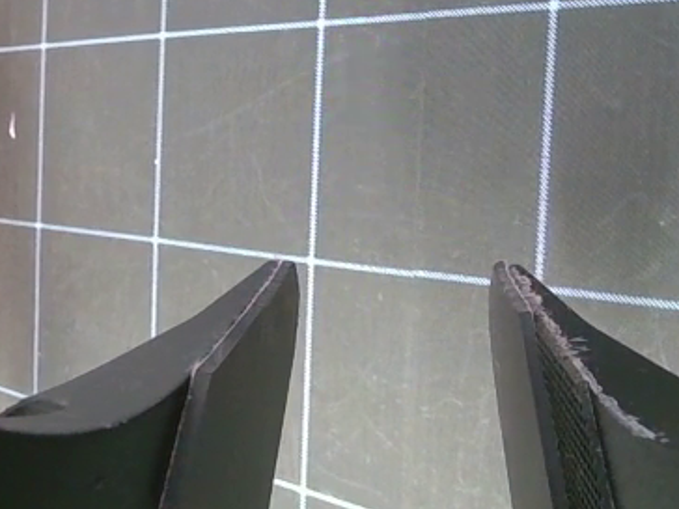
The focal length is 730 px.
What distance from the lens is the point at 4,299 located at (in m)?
0.483

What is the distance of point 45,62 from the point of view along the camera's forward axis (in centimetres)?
44.3

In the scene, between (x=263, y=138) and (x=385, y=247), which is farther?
(x=263, y=138)

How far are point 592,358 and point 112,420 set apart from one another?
59mm

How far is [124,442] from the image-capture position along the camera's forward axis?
0.063 meters

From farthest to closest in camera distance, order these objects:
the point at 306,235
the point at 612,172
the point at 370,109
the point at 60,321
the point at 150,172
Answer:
1. the point at 60,321
2. the point at 150,172
3. the point at 306,235
4. the point at 370,109
5. the point at 612,172

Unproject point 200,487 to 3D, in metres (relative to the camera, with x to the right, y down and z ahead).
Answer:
(-0.016, 0.026, 0.086)

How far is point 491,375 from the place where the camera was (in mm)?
292

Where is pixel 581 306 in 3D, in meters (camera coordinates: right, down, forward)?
(0.090, 0.019, 0.268)

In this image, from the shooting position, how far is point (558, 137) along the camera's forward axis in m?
0.266

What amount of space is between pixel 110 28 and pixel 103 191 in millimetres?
90

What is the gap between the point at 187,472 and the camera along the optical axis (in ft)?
0.266

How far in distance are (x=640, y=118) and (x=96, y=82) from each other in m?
0.301

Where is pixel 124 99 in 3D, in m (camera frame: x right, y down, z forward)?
(-0.117, -0.085, 0.405)

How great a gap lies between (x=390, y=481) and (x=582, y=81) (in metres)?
0.187

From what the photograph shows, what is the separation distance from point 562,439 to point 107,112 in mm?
375

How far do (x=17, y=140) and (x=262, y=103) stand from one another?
199 mm

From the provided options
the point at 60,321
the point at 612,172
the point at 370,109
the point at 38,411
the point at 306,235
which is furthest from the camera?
the point at 60,321

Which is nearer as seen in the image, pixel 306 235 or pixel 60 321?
pixel 306 235

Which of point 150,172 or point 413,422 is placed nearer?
point 413,422

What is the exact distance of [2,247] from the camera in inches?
18.92

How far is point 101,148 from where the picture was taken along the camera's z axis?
41.9cm

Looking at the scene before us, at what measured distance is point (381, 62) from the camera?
308mm
